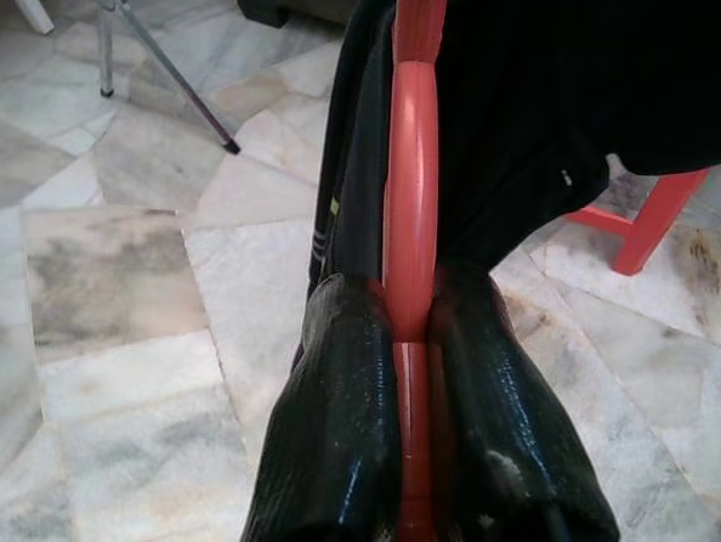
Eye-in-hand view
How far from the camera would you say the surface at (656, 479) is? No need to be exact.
Depth: 79 centimeters.
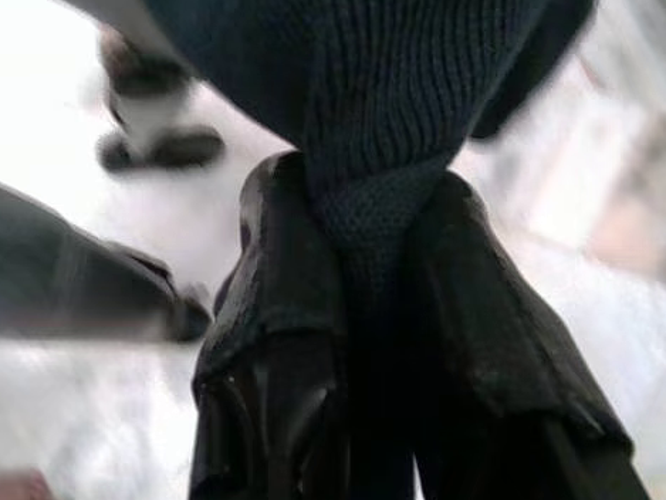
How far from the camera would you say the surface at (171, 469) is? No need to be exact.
Depth: 82 centimeters.
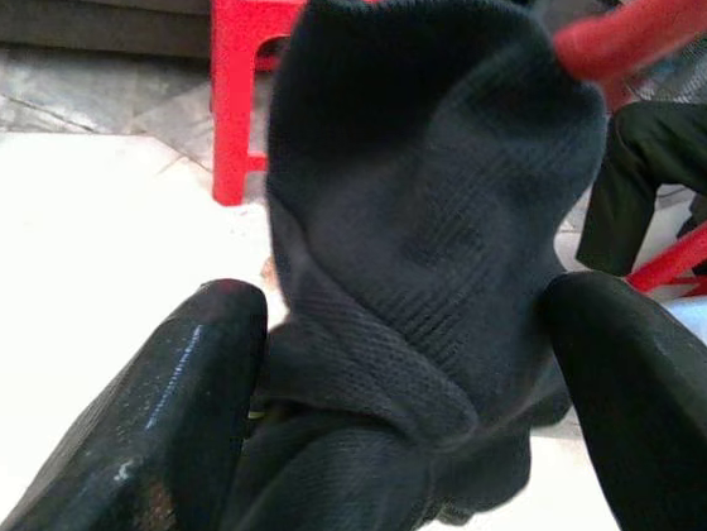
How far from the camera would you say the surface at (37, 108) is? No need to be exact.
Depth: 111 centimeters.
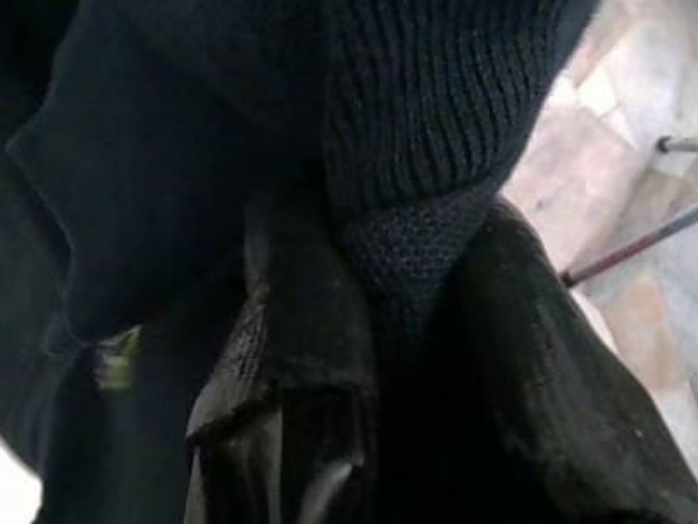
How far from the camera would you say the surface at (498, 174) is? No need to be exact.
Depth: 7 centimeters.
